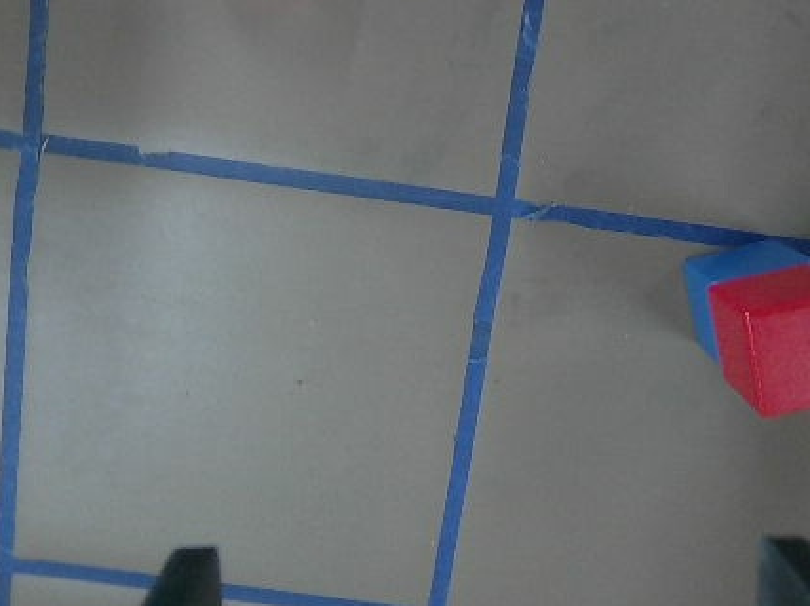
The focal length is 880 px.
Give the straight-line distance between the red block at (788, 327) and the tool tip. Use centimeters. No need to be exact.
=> 26 centimeters
